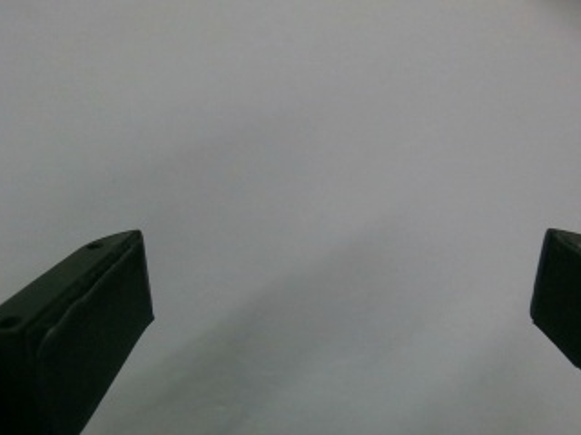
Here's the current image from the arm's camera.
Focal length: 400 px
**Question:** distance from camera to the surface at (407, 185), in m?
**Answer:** Around 0.176 m.

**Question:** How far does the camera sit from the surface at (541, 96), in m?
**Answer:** Around 0.219 m.

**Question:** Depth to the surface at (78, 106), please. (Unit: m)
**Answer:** Around 0.175 m.

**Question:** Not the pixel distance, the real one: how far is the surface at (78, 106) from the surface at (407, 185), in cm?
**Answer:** Around 15.0 cm.

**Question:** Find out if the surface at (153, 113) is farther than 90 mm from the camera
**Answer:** Yes.

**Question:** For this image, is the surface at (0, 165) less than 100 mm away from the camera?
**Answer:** No.

